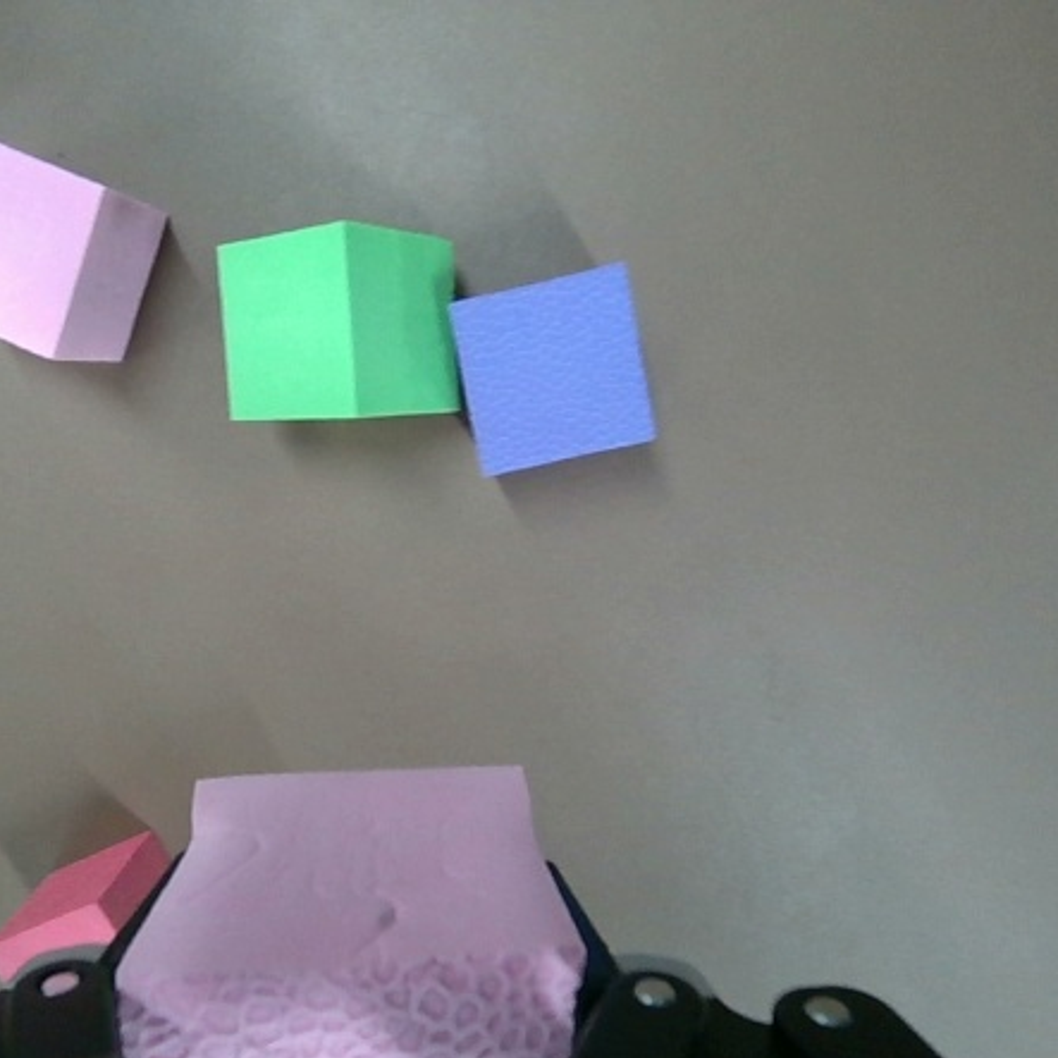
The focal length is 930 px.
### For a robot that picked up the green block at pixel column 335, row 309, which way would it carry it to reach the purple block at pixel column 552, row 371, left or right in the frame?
right

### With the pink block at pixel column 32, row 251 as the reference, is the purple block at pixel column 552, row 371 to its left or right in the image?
right

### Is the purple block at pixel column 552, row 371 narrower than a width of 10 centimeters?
Yes

